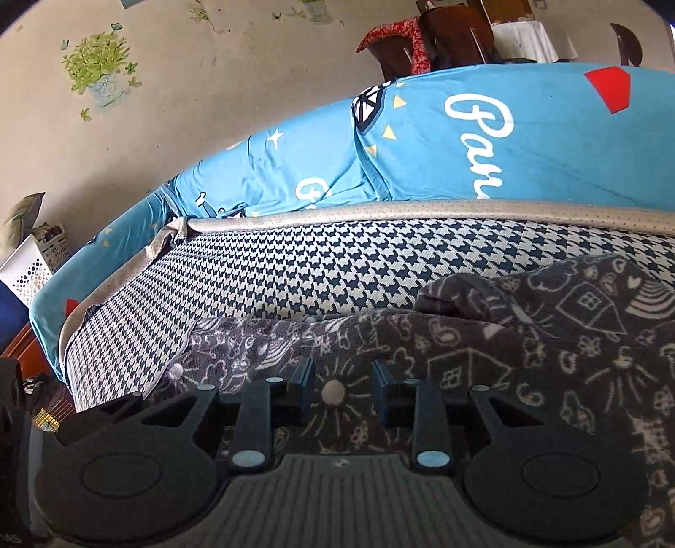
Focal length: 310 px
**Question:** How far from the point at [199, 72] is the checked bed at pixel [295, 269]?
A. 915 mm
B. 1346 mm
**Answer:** B

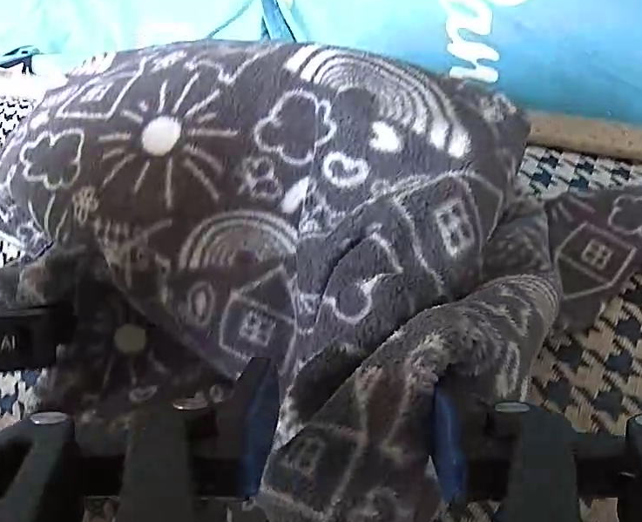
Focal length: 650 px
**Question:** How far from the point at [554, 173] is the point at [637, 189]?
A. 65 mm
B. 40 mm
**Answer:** A

